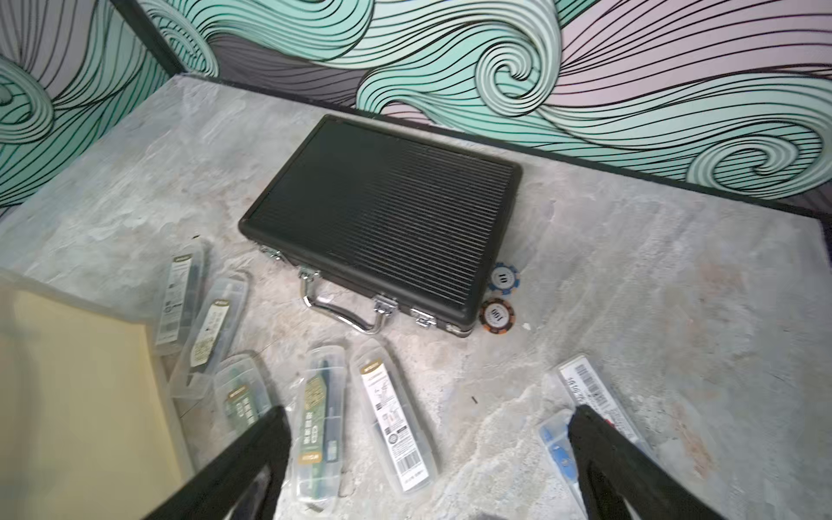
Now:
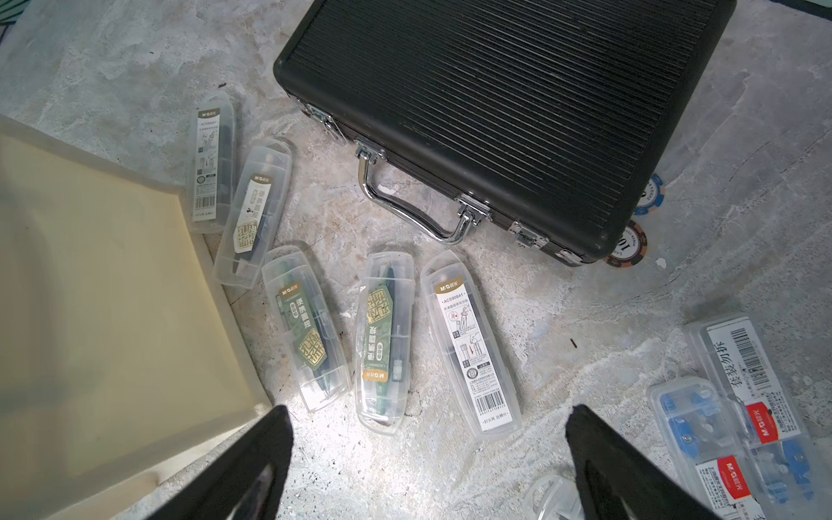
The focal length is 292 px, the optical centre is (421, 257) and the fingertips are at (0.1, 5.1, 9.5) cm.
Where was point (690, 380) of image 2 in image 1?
[561, 414]
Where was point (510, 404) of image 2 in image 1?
[426, 461]
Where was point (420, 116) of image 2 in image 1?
[342, 246]
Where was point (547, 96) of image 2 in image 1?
[422, 227]
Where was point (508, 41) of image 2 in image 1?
[396, 197]
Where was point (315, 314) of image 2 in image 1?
[259, 411]
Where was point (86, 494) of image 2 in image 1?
out of view
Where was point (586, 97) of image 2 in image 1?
[446, 225]
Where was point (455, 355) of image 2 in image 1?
[378, 425]
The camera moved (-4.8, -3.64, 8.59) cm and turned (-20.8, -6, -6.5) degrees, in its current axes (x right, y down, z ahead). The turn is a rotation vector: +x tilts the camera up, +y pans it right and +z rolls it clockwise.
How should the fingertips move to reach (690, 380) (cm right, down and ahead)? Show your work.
In image 1: (561, 414)
Lens distortion: small
With the camera's turn undone = (561, 414) rotated by (20.8, 6, 6.5) degrees = (568, 315)
Shift in x = 568 - 690 = -122 px
Pixels from centre = 568 - 421 = 147 px
Depth = (focal length * move right - pixels from centre * move ahead) / shift = (292 * (-4.8) - 147 * 8.59) / (-122) = (-1401.6 - 1262.73) / (-122) = -2664.33 / (-122) = 21.8 cm
Right of the camera ≈ 20.1 cm
Down from the camera ≈ 8.6 cm
From the fingertips = (right, down, depth) - fingertips = (20.1, 8.6, 21.8) - (0.1, 5.1, 9.5) = (20.0, 3.5, 12.3) cm
Is that point where the fingertips would close? no
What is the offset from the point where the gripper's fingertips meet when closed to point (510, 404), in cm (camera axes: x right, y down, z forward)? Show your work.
In image 1: (426, 461)
Lens distortion: small
With the camera's turn undone = (426, 461) rotated by (20.8, 6, 6.5) degrees = (440, 332)
Shift in y = 332 - 404 = -72 px
Pixels from centre = 332 - 257 = 75 px
Depth = (focal length * move down - pixels from centre * move ahead) / shift = (292 * (-3.64) - 75 * 8.59) / (-72) = (-1062.88 - 644.25) / (-72) = -1707.13 / (-72) = 23.7 cm
Right of the camera ≈ 7.1 cm
Down from the camera ≈ 11.1 cm
From the fingertips = (right, down, depth) - fingertips = (7.1, 11.1, 23.7) - (0.1, 5.1, 9.5) = (7.0, 6.0, 14.2) cm
Is that point where the fingertips would close? no
